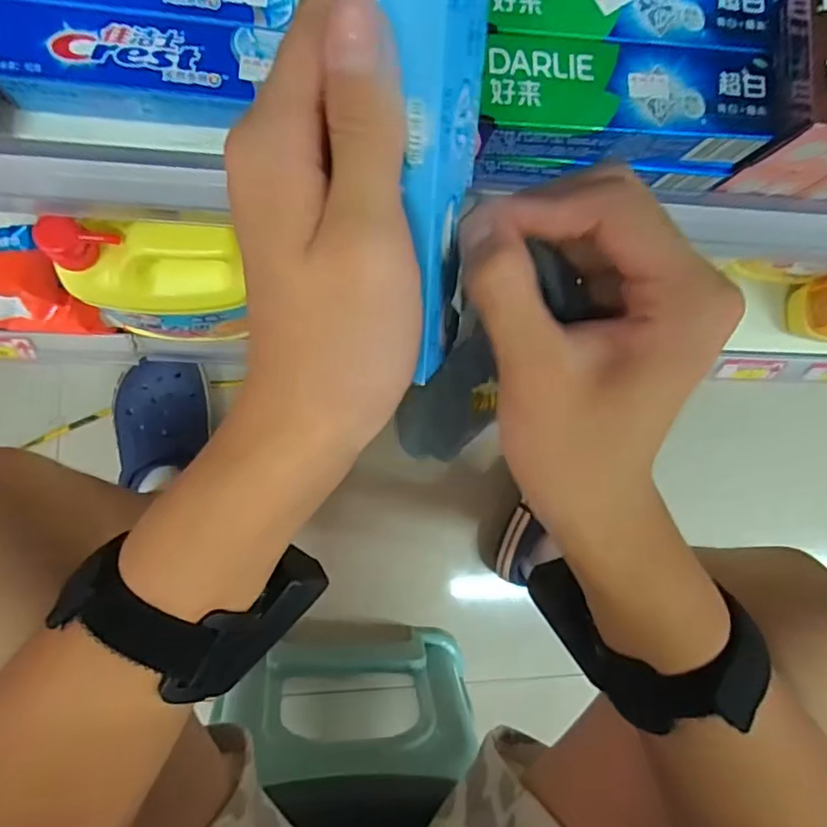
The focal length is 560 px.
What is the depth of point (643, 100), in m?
0.278
